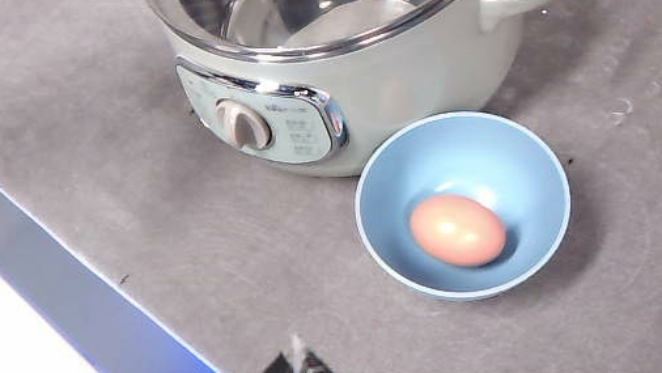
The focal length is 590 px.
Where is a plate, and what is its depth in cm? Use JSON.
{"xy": [393, 228], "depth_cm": 38.5}
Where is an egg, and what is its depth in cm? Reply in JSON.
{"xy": [458, 230], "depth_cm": 35.5}
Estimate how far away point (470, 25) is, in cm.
32.9
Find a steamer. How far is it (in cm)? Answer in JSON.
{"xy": [393, 84], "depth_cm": 33.8}
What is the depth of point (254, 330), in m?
0.40
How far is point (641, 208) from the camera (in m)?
0.38
